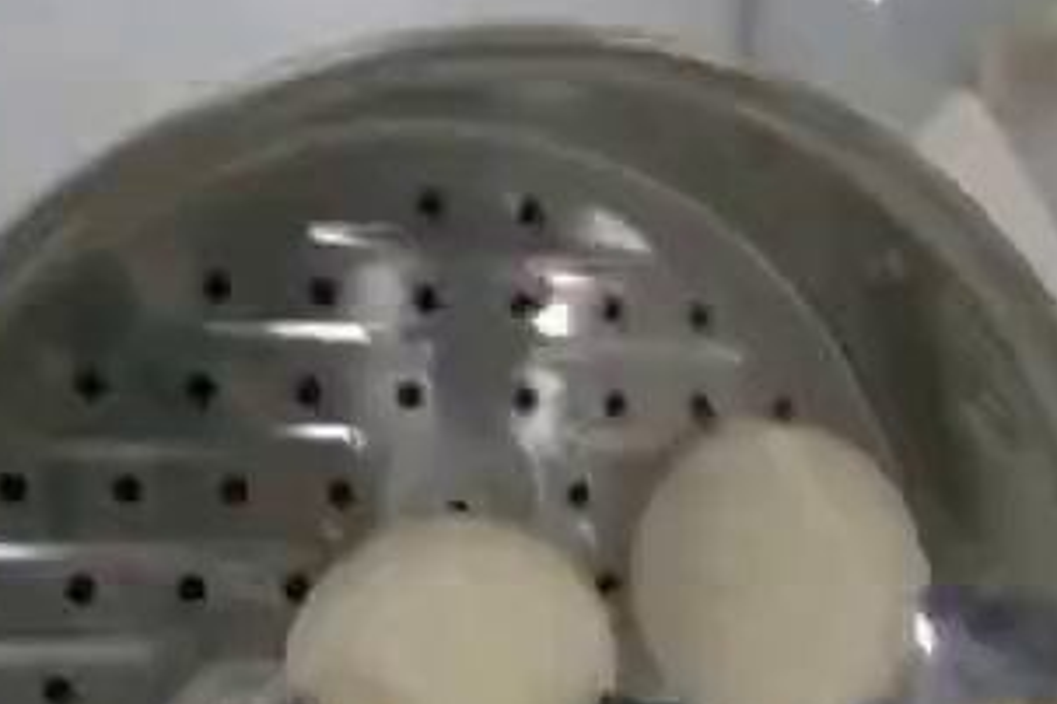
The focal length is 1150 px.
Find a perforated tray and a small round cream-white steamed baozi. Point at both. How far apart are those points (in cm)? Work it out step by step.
Perforated tray: at (124, 551), depth ≈ 25.7 cm
Small round cream-white steamed baozi: at (453, 663), depth ≈ 18.1 cm
Difference in the image plane ≈ 7.2 cm
Depth difference = 25.7 - 18.1 = 7.6 cm
Total distance = sqrt(difference in the image plane^2 + depth difference^2) = sqrt(7.2^2 + 7.6^2) = 10.5 cm
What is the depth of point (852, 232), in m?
0.26
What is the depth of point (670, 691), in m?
0.29
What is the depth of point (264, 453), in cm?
26.5
